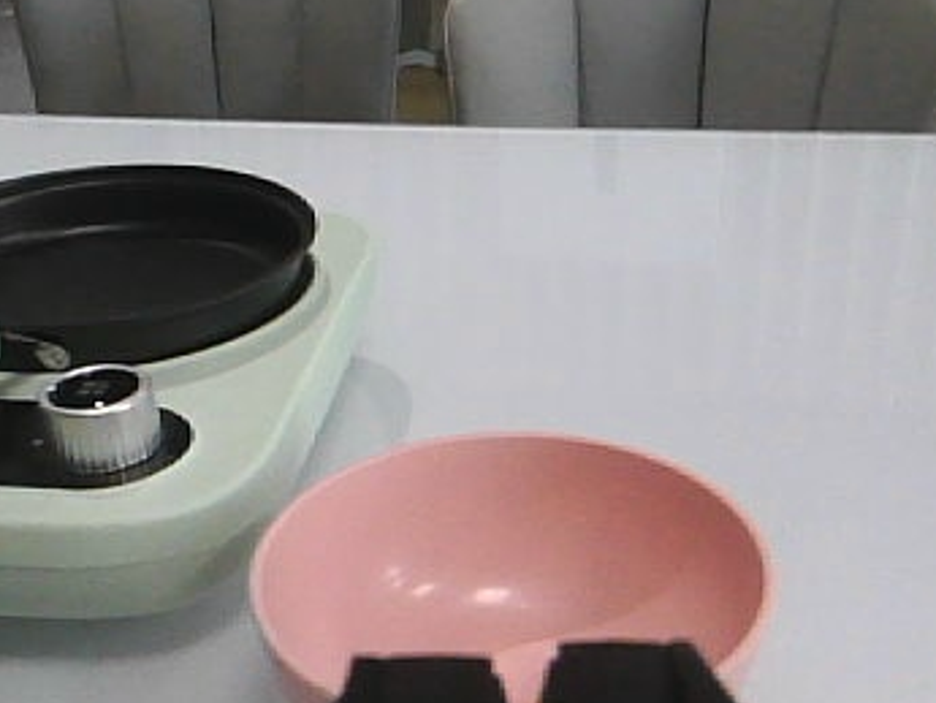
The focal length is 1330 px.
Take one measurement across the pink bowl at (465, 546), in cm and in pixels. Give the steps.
Actual span ≈ 12.9 cm
Opposite edges: (253, 570), (768, 597)
Apparent span = √((768 − 253)² + (597 − 570)²) = 516 px
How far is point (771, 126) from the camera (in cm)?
128.4
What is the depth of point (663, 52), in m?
1.307
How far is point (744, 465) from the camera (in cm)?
49.5
